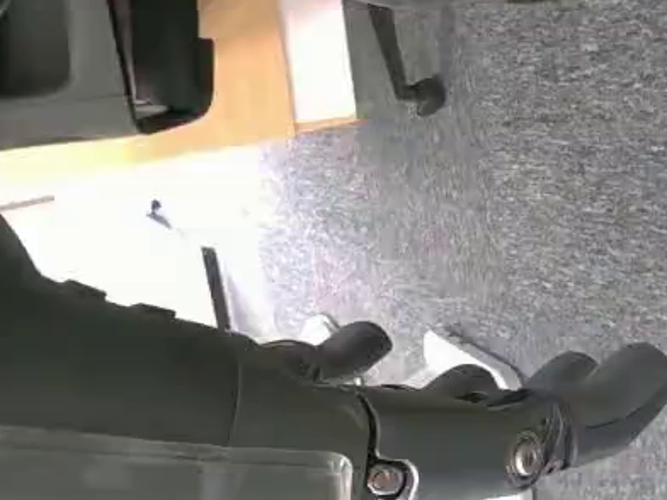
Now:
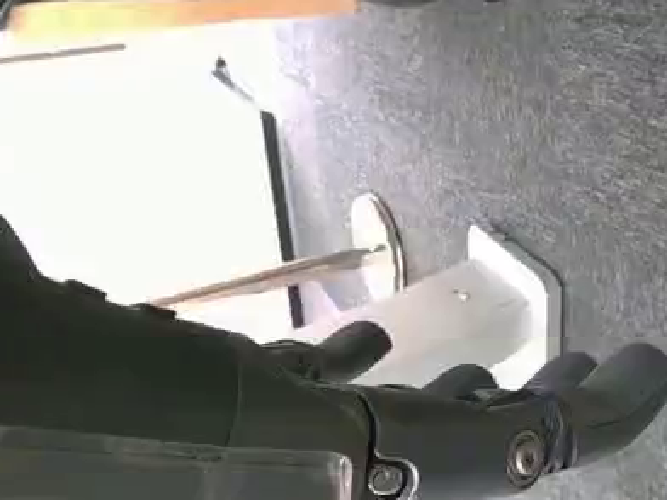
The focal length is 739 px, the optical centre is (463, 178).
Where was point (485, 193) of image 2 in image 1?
[437, 298]
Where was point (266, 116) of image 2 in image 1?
[207, 251]
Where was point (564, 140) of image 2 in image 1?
[507, 237]
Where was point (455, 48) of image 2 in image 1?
[393, 162]
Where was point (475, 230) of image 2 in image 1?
[431, 336]
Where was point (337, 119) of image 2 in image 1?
[281, 246]
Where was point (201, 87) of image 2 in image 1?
[137, 230]
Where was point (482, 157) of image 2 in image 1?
[430, 263]
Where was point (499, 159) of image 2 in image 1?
[447, 263]
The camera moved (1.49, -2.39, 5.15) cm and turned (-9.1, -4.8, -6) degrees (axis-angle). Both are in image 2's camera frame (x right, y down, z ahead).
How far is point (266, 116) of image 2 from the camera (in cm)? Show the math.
Same point in image 1: (207, 251)
Lens distortion: small
With the camera's turn undone = (207, 251) rotated by (9.1, 4.8, 6) degrees = (275, 110)
Disparity in x = 275 - 266 = 9 px, too small to triangulate
Estimated depth ~ 303.2 cm
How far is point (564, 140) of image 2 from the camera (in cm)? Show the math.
Same point in image 1: (507, 237)
Lens distortion: small
With the camera's turn undone = (507, 237) rotated by (9.1, 4.8, 6) degrees = (569, 127)
Disparity in y = 127 - 140 = -13 px
Pixels from centre = 127 - 178 = -51 px
Depth = (focal length * move down - pixels from centre * move ahead) / disparity = (739 * (-2.39) - (-51) * 5.15) / (-13) = (-1766.21 - (-262.65)) / (-13) = -1503.56 / (-13) = 115.7 cm
